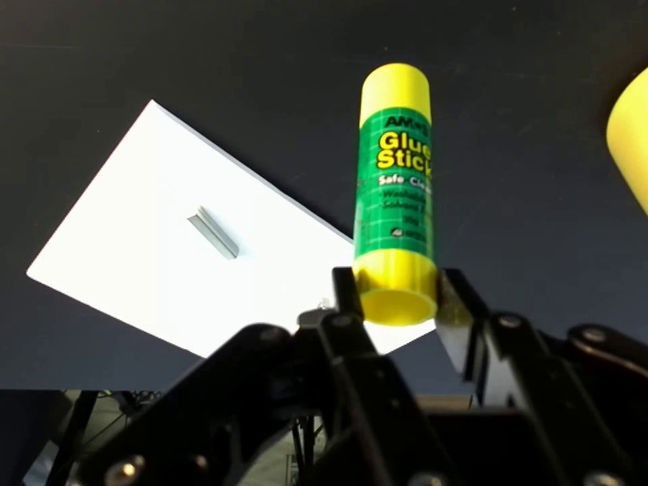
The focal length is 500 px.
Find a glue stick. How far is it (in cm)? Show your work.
Location: (393, 228)
Edges: (356, 196), (431, 193)
Span in pixels = sqrt((431 - 356)**2 + (196 - 193)**2) = 75 px
True span ~ 2.6 cm
Distance = focal length * true span / span in pixels = 500 * 2.6 / 75 = 17.3 cm
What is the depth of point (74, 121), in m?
0.30
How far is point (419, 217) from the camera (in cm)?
16.8
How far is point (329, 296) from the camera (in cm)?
41.3
